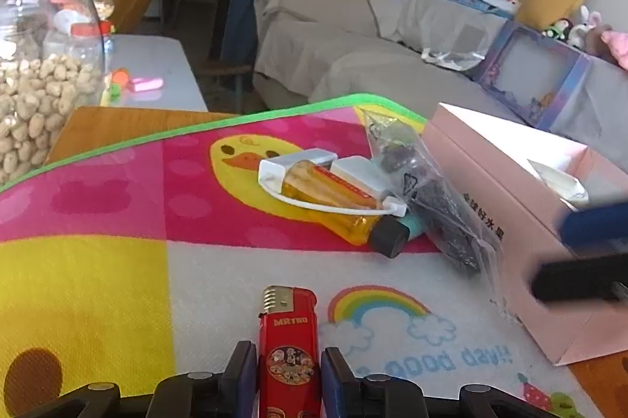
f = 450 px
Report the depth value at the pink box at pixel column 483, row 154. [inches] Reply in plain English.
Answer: The camera sees the pink box at pixel column 483, row 154 at a depth of 10.4 in.
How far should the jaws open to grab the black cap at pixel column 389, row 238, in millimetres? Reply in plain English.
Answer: The black cap at pixel column 389, row 238 is roughly 20 mm across.
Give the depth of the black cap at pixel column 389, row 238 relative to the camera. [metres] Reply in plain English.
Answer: The black cap at pixel column 389, row 238 is at a depth of 0.243 m.
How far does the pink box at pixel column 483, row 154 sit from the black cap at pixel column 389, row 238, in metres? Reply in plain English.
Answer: Measured in 3D, the distance from the black cap at pixel column 389, row 238 to the pink box at pixel column 483, row 154 is 0.090 m.
